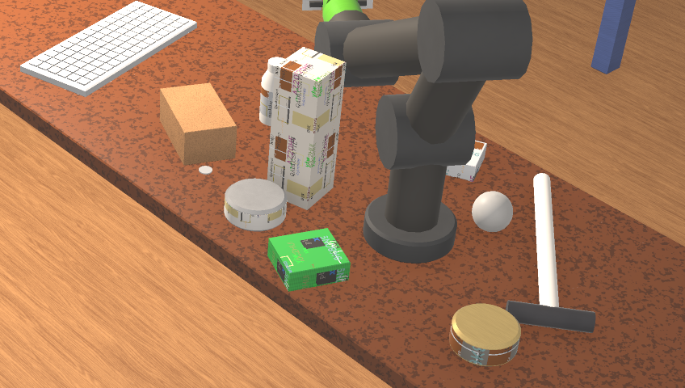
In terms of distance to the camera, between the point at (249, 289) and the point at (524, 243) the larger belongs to the point at (249, 289).
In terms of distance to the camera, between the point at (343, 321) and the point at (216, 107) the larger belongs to the point at (216, 107).
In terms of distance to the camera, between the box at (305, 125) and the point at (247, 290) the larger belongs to the point at (247, 290).
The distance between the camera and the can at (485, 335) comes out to 1.52 m.
